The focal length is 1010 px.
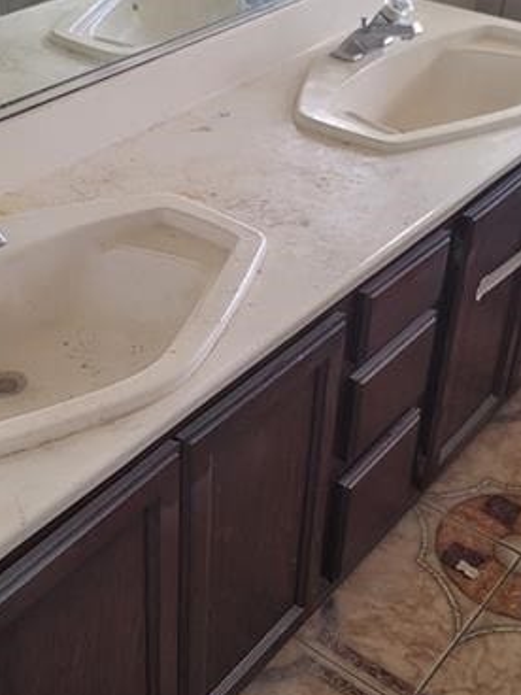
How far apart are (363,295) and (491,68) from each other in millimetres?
938

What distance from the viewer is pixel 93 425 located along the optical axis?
3.44 ft

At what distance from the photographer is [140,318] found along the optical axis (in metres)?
1.34

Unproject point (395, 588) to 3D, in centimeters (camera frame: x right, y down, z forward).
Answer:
(25, 45, 192)

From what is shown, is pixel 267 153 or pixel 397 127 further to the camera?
pixel 397 127

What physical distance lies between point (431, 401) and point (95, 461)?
3.11 ft

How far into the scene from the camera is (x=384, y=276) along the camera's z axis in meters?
1.44

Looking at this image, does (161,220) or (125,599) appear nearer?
(125,599)

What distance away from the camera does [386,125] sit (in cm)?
201

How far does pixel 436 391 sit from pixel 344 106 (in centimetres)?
54

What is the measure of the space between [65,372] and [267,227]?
1.19 feet

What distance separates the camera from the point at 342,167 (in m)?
1.62

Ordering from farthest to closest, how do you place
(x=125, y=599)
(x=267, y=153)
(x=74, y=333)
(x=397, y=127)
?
(x=397, y=127) → (x=267, y=153) → (x=74, y=333) → (x=125, y=599)

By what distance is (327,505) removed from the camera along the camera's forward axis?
5.28ft

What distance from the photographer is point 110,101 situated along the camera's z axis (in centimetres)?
160

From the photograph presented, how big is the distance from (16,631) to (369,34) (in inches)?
56.1

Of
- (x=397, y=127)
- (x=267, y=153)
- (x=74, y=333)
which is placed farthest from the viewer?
(x=397, y=127)

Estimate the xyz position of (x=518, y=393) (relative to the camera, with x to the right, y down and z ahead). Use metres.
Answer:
(0.61, 0.11, 2.45)

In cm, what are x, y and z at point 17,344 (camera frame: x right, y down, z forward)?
(-32, 0, 132)

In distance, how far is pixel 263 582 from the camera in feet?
4.85

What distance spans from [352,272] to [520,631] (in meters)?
0.86

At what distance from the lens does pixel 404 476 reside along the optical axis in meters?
1.86
